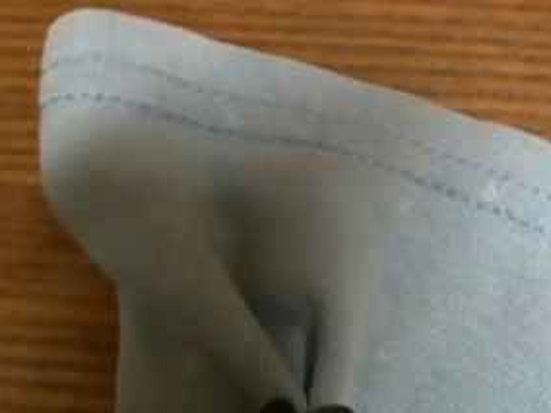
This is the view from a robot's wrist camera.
The spot at pixel 92,103 lies at roughly 107 mm from the camera.
The spot at pixel 365,365 lies at roughly 99 mm from the camera.
The spot at pixel 150,39 lies at roughly 111 mm from the camera.
The spot at pixel 260,78 lies at roughly 108 mm from the camera.
The spot at pixel 400,121 lies at roughly 106 mm from the camera.
The spot at pixel 307,214 lies at roughly 103 mm from the camera.
Seen from the camera, the spot at pixel 336,84 lies at a depth of 108 mm.
